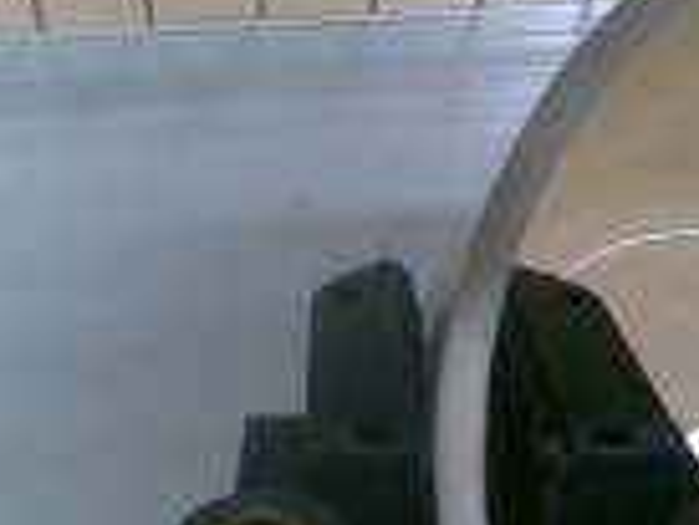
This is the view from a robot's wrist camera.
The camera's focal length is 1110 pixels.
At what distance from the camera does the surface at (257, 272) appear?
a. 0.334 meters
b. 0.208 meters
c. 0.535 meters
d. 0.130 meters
b. 0.208 meters
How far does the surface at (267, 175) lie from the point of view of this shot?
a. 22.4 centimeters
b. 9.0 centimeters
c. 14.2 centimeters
a. 22.4 centimeters
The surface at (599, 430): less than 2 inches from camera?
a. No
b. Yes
a. No
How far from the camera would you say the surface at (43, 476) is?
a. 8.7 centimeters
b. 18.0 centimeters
b. 18.0 centimeters
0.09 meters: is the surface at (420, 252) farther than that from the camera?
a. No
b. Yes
b. Yes
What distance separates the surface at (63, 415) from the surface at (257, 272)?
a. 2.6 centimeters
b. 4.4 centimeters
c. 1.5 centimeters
b. 4.4 centimeters
